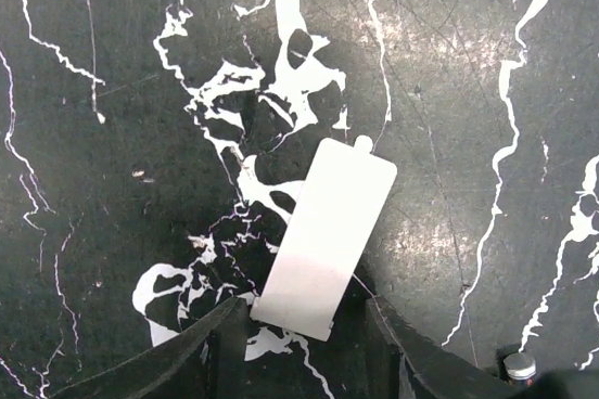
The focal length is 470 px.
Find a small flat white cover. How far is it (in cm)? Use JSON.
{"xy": [327, 239], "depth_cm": 14.3}
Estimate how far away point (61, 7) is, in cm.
12.0
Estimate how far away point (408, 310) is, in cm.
15.6
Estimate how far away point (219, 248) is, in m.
0.145
